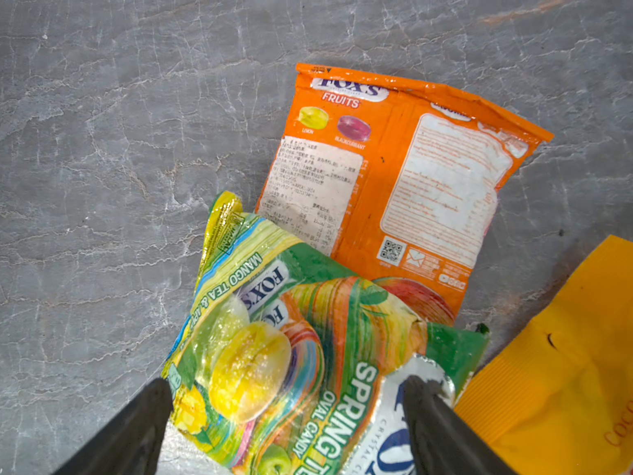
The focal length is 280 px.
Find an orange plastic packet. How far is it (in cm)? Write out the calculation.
Location: (400, 156)
Edges: (288, 119), (488, 225)
Size in the image = sqrt((488 - 288)^2 + (225 - 119)^2) = 226 px
Actual size: about 11.8 cm
Distance = focal length * actual size / size in the image = 280 * 11.8 / 226 = 14.6 cm
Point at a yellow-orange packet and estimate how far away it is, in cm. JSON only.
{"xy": [564, 403], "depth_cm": 12.9}
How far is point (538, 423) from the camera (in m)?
0.131
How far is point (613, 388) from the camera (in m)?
0.120
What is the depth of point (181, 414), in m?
0.127
